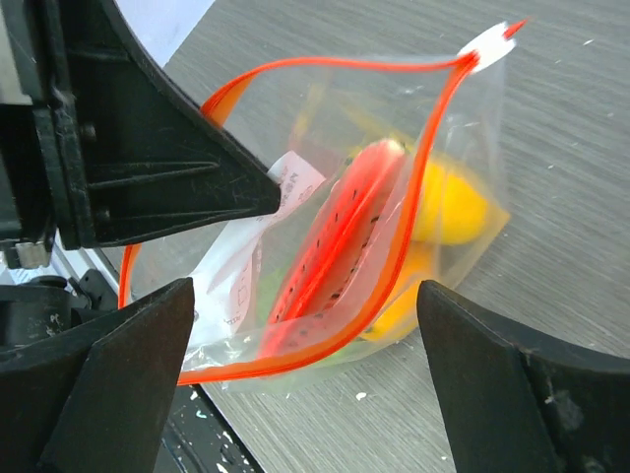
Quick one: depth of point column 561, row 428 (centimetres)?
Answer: 6.4 centimetres
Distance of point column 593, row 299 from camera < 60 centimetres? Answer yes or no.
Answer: yes
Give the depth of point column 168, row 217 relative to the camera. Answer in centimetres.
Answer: 15.2 centimetres
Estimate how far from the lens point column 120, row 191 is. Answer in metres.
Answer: 0.138 metres
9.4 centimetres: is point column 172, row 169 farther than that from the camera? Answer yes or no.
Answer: yes
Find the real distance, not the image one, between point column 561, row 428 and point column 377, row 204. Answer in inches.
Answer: 5.7 inches
